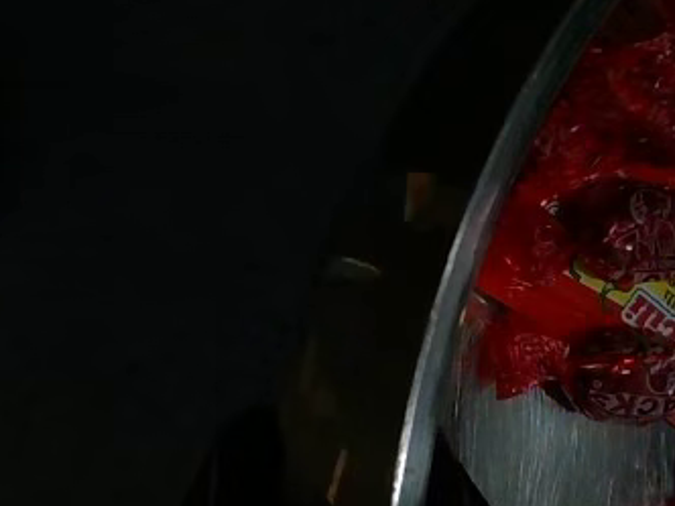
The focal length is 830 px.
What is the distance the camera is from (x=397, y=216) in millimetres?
77

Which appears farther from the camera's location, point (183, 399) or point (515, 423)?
point (183, 399)

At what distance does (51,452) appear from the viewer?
10.62 inches

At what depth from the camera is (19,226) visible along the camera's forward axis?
0.26 m

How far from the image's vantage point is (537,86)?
0.245 feet

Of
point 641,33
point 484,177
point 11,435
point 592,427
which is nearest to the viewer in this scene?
point 484,177

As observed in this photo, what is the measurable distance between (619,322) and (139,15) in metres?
0.19

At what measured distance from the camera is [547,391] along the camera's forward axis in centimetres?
14.7

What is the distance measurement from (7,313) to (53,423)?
4.1 centimetres

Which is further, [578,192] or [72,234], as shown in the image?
[72,234]

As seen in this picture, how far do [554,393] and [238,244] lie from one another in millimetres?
164

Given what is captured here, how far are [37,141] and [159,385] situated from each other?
93 millimetres

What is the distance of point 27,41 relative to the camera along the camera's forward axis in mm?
257

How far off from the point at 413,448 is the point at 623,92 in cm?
8.8

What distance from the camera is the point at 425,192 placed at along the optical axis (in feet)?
0.25

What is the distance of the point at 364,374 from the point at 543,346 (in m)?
0.07

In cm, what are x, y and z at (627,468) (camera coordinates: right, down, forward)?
(5.6, 4.2, 16.6)

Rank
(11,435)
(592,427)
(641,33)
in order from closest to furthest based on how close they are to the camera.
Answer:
(641,33)
(592,427)
(11,435)

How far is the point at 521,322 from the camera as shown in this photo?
0.450 feet

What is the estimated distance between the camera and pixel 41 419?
26.7 cm

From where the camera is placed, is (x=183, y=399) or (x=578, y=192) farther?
(x=183, y=399)

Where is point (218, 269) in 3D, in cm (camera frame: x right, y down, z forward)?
(-4.2, 0.6, 29.0)

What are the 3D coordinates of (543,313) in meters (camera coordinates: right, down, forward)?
(0.033, 0.010, 0.137)
